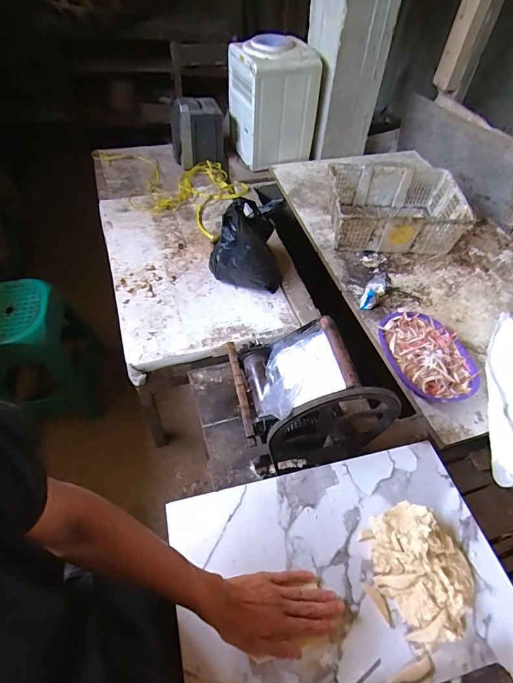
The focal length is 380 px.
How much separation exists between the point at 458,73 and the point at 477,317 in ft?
3.98

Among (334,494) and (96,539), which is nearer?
(96,539)

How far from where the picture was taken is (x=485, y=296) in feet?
4.22

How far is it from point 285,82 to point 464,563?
1.66m

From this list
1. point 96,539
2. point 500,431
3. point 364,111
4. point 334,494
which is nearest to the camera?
point 96,539

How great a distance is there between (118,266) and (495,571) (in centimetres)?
127.7

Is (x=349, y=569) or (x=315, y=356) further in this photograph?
(x=315, y=356)

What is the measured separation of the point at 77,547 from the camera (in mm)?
391

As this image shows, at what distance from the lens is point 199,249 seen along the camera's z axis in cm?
140.5

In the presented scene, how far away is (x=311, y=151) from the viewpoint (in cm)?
174.9

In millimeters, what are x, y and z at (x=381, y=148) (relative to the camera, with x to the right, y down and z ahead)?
(693, -1068, 2111)

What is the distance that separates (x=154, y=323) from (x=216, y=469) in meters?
0.50

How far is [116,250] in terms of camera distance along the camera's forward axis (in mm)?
1388

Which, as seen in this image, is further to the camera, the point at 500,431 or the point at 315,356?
the point at 500,431

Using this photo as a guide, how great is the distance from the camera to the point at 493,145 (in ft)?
5.02

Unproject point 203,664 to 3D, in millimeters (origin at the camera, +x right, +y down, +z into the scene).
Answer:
(-71, 430, 497)

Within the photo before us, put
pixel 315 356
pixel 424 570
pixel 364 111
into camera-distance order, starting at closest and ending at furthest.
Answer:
pixel 424 570 < pixel 315 356 < pixel 364 111

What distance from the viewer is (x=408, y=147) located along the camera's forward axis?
2.01m

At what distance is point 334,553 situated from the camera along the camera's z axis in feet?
1.92

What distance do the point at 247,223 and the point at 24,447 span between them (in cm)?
94.2

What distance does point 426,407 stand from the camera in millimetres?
997

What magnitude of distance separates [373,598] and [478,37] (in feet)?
6.82

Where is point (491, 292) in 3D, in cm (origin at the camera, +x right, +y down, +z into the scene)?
(80.4, -16.9, 129.6)
